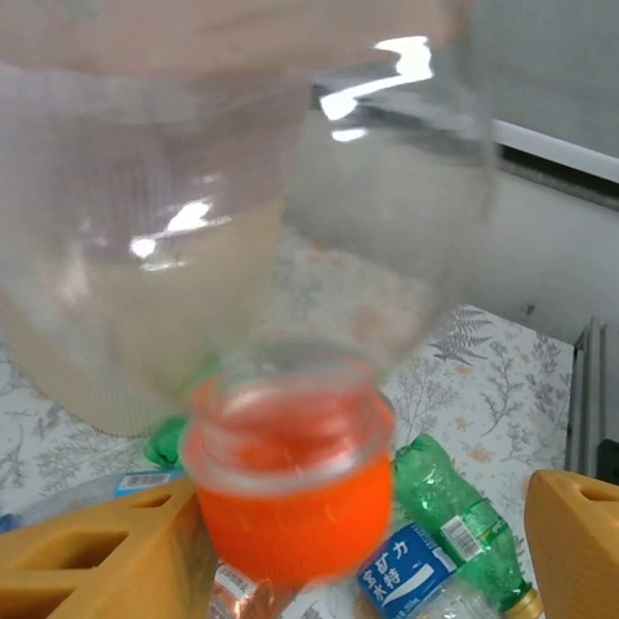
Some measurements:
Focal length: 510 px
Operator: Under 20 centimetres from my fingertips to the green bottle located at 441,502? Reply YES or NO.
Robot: NO
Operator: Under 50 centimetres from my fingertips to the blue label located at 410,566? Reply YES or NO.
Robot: YES
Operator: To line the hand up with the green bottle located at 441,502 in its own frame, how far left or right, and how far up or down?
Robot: 5.8 centimetres to the right, then 24.1 centimetres down
